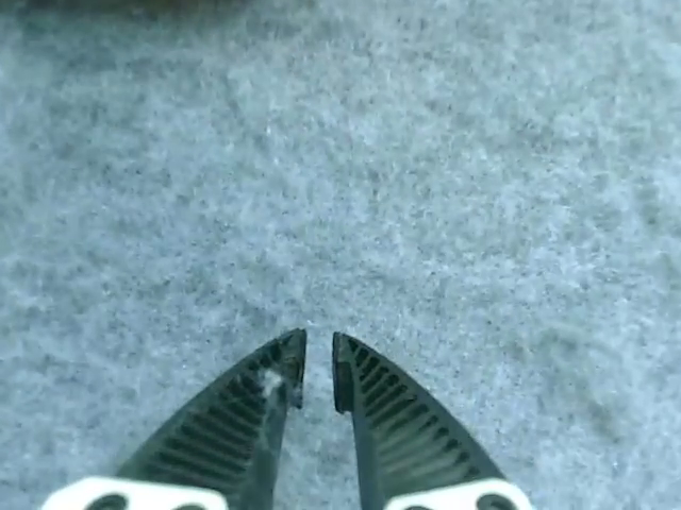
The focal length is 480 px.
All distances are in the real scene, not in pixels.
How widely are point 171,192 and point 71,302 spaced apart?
0.04m

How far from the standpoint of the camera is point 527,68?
0.15 m

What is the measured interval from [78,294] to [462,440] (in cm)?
10.6

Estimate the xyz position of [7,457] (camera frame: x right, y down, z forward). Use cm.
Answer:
(-9.0, 5.3, 12.4)

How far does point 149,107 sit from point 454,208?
0.306 feet

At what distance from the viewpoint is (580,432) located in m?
0.14

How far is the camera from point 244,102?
0.462ft

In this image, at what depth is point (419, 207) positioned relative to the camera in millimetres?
141

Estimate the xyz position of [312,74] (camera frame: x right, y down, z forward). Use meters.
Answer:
(-0.012, -0.054, 0.143)

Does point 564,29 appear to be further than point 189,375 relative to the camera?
Yes

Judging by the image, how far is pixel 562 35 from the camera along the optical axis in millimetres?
151

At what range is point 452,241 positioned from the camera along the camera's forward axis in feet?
0.46

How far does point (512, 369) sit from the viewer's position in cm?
13.7

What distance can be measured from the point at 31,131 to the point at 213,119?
0.167ft

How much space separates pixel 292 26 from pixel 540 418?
13.6 centimetres

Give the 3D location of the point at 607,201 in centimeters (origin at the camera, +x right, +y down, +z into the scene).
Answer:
(7.7, -1.6, 14.5)

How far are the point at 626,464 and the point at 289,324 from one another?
4.07 inches

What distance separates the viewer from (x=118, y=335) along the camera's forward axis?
13.1 cm

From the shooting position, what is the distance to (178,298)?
0.436ft
